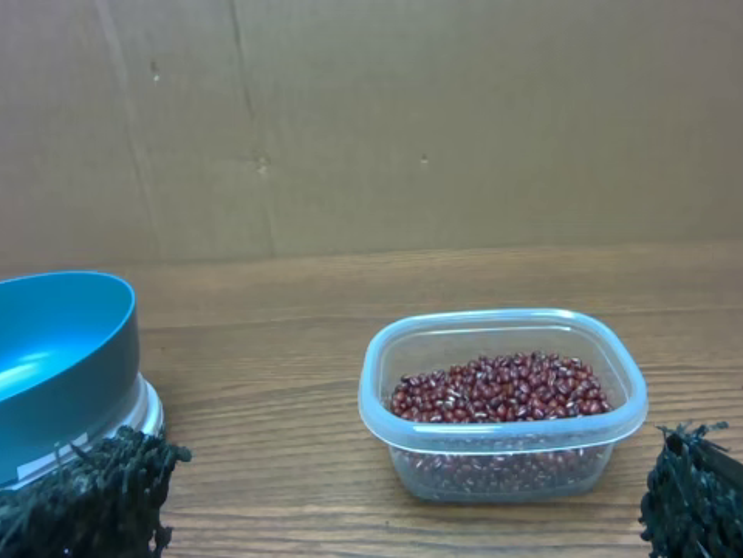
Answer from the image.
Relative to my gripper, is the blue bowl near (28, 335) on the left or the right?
left
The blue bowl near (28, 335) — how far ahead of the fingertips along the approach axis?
about 9.5 in
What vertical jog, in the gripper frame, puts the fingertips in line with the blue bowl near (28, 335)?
down 4.7 in
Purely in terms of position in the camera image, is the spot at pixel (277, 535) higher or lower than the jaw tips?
lower
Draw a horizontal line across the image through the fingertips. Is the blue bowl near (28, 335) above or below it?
above
